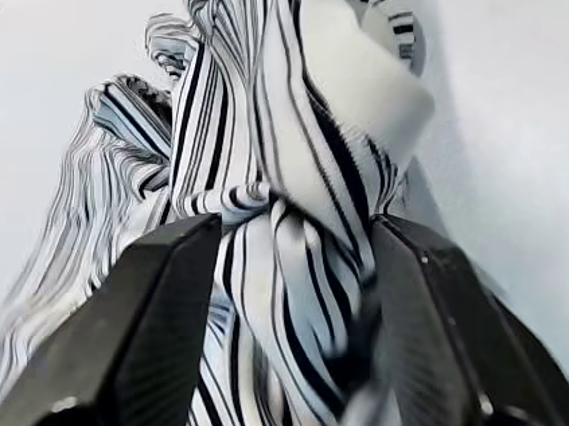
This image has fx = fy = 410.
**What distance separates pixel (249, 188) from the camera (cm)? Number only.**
11.9

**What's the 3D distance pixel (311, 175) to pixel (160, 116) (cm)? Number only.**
15.1

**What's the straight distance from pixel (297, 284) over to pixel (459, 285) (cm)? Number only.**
4.2

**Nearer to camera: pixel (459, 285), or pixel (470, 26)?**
pixel (459, 285)

